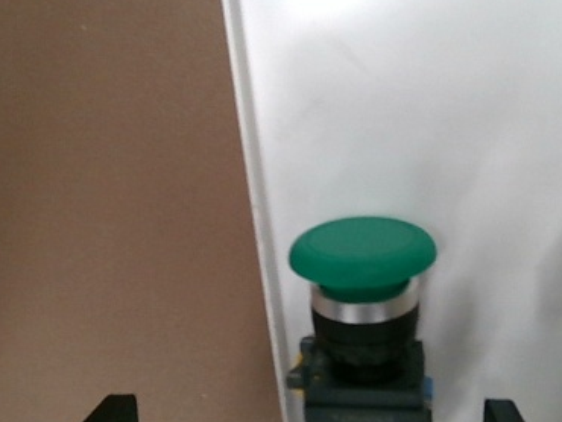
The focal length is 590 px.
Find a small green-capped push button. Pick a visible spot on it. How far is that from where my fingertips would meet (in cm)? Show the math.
Where the fingertips would meet: at (316, 413), depth ≈ 16.4 cm
Small green-capped push button: at (362, 258), depth ≈ 15.4 cm
Ahead = object depth − fingertip depth = 15.4 − 16.4 = -1.0 cm
Right of the fingertips ≈ 1.3 cm
Down from the fingertips ≈ -4.4 cm
Distance = √(ahead² + right² + down²) = √((-1.0)² + 1.3² + (-4.4)²) = 4.7 cm
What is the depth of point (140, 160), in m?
0.258
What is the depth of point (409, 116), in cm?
16.6
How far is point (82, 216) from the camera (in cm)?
26.7
